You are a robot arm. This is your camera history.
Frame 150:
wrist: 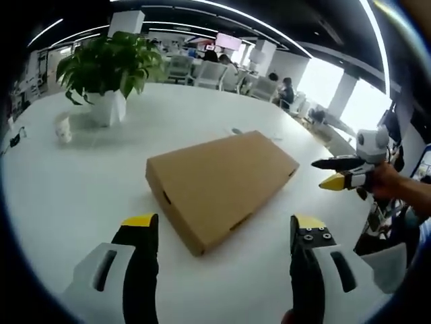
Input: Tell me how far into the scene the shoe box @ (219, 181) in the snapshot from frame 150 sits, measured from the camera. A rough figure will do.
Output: The depth is 0.21 m.
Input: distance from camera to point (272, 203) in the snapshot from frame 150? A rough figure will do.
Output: Depth: 0.32 m.
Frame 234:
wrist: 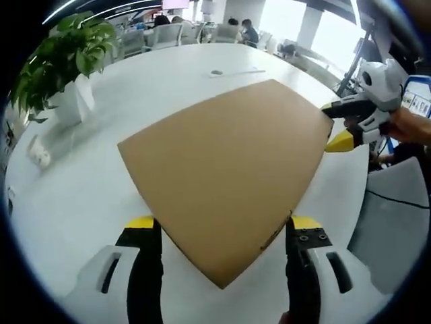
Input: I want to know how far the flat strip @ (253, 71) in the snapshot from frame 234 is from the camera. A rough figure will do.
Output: Looks like 0.50 m.
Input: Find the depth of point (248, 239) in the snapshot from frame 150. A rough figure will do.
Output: The depth is 0.24 m.
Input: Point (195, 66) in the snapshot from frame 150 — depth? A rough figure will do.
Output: Close to 2.42 m.
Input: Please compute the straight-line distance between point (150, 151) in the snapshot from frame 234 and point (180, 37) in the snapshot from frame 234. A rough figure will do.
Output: Somewhere around 2.36 m.
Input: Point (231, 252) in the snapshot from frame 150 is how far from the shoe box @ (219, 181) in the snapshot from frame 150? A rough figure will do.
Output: About 0.13 m.
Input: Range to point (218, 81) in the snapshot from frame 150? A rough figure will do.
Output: That's 2.12 m.
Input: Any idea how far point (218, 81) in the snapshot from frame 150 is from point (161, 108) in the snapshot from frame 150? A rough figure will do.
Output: 1.90 m or so.
